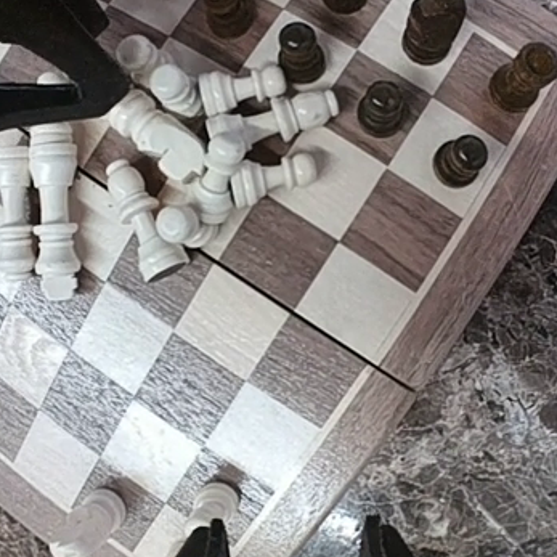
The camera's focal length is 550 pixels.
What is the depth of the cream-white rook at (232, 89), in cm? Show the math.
True size ≈ 2.8 cm
Edge pixels: (201, 97), (285, 76)
Size in pixels = √((285 - 201)² + (97 - 76)²) = 87 px
Distance = focal length × true size / size in pixels = 550 × 2.8 / 87 = 17.7 cm
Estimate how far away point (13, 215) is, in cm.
18.0
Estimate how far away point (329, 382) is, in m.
0.183
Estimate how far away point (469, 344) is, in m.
0.204
